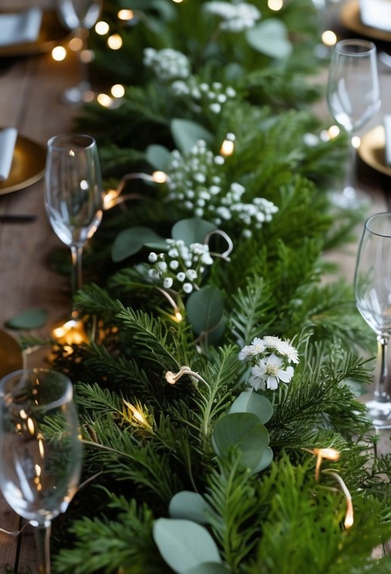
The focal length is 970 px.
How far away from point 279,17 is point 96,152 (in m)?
1.15

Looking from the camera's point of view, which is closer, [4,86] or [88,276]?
[88,276]

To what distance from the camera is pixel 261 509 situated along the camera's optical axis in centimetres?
89

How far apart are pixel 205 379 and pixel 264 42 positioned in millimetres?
1095

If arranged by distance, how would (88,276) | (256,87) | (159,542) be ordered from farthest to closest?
(256,87), (88,276), (159,542)

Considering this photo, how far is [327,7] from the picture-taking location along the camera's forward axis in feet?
7.06

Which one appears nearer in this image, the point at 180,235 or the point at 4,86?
the point at 180,235

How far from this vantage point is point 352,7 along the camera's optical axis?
2.28 meters

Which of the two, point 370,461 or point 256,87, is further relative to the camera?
point 256,87

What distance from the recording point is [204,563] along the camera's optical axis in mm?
781

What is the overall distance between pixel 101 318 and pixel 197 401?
263 mm

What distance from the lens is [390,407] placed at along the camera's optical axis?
1.14 m

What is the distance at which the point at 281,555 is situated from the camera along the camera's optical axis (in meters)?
0.76

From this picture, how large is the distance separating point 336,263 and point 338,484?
0.54 metres

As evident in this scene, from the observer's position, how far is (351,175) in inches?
63.7

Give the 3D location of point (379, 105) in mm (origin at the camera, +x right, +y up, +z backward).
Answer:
(293, 289, -1549)

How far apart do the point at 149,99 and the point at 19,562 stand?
3.20ft

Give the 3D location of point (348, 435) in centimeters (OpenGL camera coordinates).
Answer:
(17, -16, -105)

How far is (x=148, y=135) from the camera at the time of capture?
5.65ft

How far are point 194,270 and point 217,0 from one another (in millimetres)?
1189

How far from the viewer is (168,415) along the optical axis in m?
1.02

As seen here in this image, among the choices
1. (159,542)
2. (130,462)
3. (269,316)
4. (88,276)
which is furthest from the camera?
(88,276)

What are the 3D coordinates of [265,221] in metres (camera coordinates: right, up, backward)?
(0.10, 0.09, -1.34)
